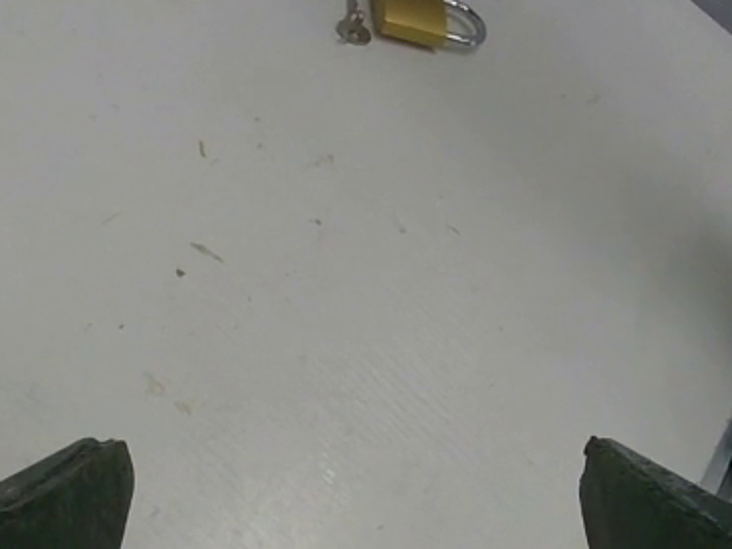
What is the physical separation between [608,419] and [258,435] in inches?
6.63

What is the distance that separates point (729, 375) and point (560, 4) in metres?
0.283

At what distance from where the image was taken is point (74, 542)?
11.8 cm

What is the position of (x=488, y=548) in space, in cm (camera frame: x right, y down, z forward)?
(4.9, 10.8, 29.8)

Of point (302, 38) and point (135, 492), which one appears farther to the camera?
point (302, 38)

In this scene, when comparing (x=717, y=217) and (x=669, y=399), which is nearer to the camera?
(x=669, y=399)

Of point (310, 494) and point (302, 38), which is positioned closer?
point (310, 494)

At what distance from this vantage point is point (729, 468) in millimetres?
371

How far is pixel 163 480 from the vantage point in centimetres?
26.5

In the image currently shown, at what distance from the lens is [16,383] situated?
0.266 meters

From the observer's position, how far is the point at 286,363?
31.1cm

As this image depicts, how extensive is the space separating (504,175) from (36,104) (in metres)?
0.234

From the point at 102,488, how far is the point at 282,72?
31.1 cm

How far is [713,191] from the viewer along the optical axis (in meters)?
0.498

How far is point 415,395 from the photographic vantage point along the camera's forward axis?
32.6 centimetres

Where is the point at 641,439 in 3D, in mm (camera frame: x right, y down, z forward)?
(129, 77, 359)

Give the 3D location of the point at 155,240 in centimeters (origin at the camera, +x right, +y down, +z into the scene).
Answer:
(-8.7, -1.3, 32.2)

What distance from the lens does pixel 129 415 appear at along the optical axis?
0.275 m

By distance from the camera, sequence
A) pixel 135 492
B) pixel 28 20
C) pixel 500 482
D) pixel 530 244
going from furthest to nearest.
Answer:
pixel 530 244
pixel 28 20
pixel 500 482
pixel 135 492

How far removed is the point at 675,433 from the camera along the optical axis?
14.57 inches

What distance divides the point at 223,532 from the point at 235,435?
0.037 meters

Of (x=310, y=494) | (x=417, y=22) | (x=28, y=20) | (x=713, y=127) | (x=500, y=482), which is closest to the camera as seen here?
(x=310, y=494)

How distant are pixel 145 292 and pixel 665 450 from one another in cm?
24.6
